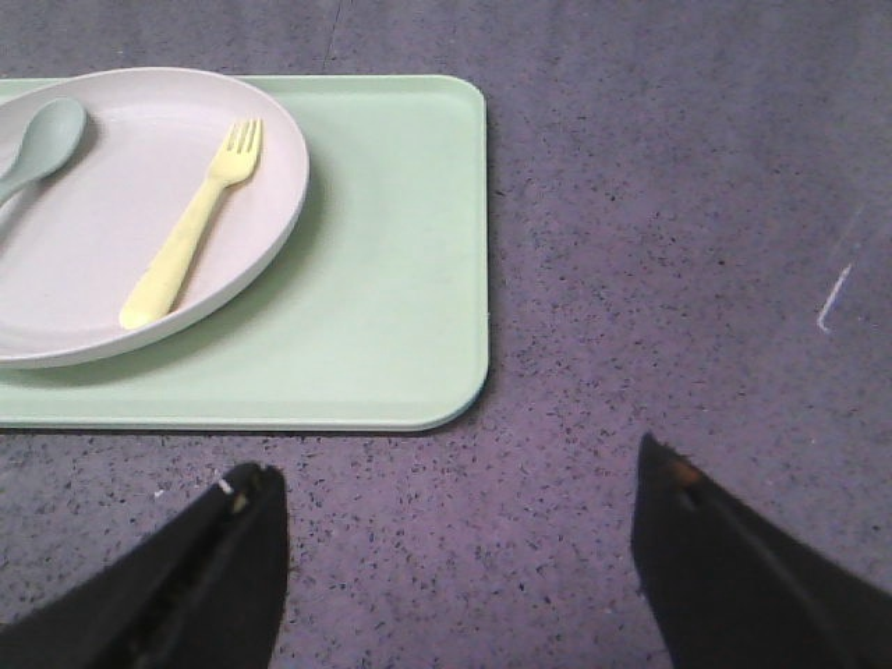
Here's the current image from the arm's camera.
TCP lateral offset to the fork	Left 0.144 m
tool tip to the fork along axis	0.221 m
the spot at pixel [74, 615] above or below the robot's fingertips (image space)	Below
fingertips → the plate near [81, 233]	0.334 m
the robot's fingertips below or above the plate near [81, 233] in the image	Below
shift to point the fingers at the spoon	Left 0.237 m and up 0.030 m
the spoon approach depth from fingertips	0.326 m
